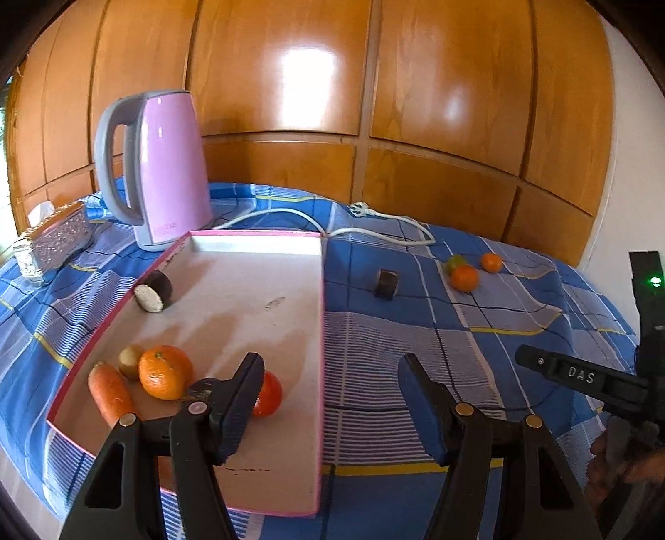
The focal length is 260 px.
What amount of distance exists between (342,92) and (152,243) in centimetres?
42.4

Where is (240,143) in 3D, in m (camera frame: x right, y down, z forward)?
(-0.185, -0.299, 0.439)

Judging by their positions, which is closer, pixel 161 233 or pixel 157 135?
pixel 157 135

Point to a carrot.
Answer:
(109, 393)

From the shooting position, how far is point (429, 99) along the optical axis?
369mm

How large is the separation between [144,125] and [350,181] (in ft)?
1.29

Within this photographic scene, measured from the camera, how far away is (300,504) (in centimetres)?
9.9

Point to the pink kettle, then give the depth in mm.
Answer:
[166, 166], 266 mm

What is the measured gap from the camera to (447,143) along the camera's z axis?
419 millimetres

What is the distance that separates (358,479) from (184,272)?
280 mm

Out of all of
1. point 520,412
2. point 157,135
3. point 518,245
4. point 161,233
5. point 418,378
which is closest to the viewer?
point 418,378

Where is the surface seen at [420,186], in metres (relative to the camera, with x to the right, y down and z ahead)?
(0.187, -0.213, 0.478)

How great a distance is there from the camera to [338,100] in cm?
38.8

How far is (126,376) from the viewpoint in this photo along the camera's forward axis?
0.445 feet

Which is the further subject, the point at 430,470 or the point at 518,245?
the point at 518,245

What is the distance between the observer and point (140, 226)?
28.8cm

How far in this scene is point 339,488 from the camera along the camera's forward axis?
4.38 inches

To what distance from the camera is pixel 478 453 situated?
52 millimetres

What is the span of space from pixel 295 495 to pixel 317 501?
0.03 m

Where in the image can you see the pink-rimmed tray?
(317, 332)

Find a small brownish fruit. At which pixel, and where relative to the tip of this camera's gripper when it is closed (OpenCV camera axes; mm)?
[130,362], offset (-144, 18, 6)

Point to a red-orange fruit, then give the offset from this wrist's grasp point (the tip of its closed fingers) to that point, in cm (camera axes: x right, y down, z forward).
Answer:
(269,393), offset (-3.5, 2.6, 0.6)
